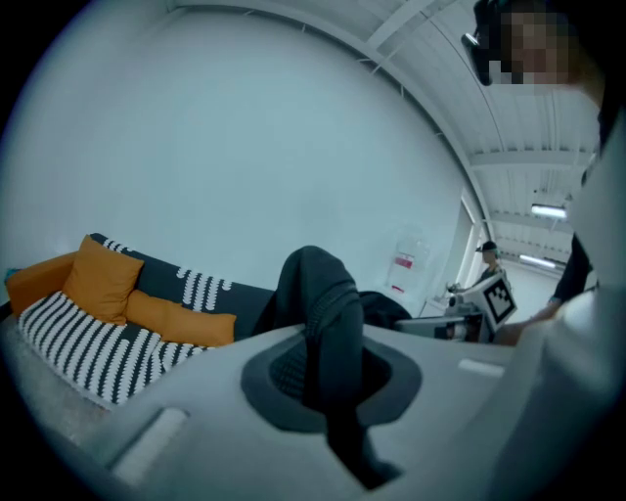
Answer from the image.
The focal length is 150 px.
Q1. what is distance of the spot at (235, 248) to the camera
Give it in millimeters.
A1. 826 mm.

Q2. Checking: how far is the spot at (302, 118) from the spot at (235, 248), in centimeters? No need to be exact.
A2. 97 cm.

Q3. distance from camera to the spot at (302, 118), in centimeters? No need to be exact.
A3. 81 cm.

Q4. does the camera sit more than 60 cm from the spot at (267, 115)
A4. Yep.

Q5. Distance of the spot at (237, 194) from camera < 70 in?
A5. Yep.

